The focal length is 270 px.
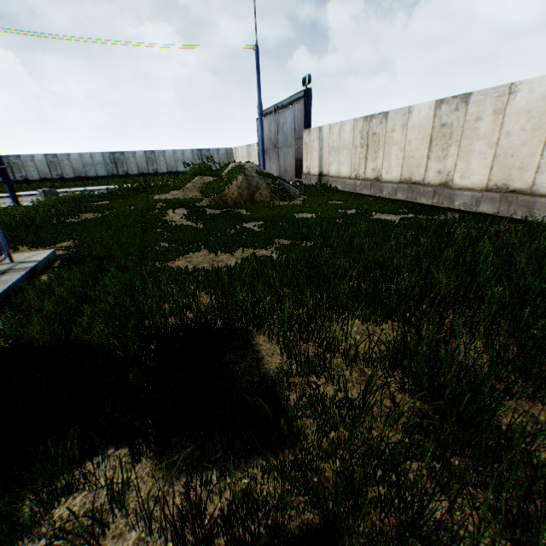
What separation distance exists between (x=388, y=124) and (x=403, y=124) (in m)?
0.90

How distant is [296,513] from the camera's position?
1.81 metres

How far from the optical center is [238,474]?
80.3 inches

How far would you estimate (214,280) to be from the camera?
5125mm

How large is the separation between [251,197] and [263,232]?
562 centimetres

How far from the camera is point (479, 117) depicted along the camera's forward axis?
28.4 feet

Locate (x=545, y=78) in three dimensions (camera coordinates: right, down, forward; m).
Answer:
(7.03, -5.03, 7.04)

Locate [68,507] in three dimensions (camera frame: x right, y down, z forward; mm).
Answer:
(-982, 1126, 1312)

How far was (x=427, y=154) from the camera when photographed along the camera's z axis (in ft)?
34.6

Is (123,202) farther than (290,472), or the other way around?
(123,202)

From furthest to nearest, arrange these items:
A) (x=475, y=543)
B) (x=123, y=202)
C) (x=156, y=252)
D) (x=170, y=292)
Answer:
1. (x=123, y=202)
2. (x=156, y=252)
3. (x=170, y=292)
4. (x=475, y=543)

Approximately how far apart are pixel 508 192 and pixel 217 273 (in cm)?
907

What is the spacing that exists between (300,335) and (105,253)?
224 inches

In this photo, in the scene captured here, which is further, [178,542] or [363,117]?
[363,117]

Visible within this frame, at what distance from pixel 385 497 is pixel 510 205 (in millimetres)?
9736

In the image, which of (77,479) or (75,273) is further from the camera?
(75,273)

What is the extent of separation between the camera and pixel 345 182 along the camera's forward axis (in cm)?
1573

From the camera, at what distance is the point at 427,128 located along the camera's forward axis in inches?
408

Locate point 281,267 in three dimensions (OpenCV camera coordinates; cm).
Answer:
(17, -11, 521)

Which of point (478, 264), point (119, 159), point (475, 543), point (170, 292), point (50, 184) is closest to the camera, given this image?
point (475, 543)

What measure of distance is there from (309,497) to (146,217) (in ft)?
28.5

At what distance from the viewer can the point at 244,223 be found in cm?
931

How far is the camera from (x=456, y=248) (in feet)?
18.6
